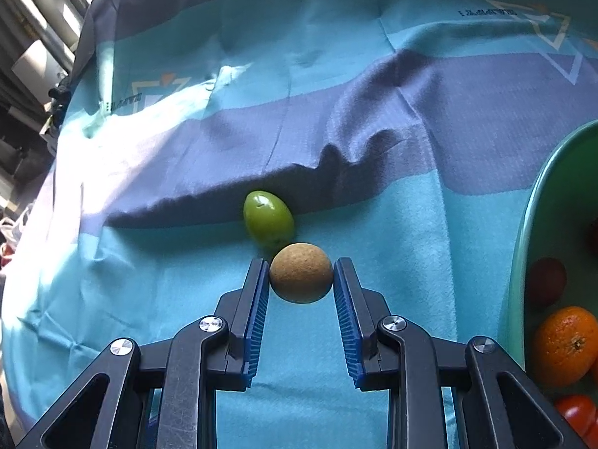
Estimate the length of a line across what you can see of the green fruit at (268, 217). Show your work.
Real size ≈ 3.4 cm
Endpoints: (245, 224), (291, 212)
Apparent size = √((291 − 245)² + (224 − 212)²) = 48 px
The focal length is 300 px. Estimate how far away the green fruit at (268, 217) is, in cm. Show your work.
Depth = focal length × real size ÷ apparent size = 300 × 3.4 ÷ 48 = 21.2 cm
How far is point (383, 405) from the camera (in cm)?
13.2
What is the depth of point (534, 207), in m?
0.09
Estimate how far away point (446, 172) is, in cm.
19.9
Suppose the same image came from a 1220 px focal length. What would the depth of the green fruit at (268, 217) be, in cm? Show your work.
Depth = focal length × real size ÷ apparent size = 1220 × 3.4 ÷ 48 = 86.4 cm
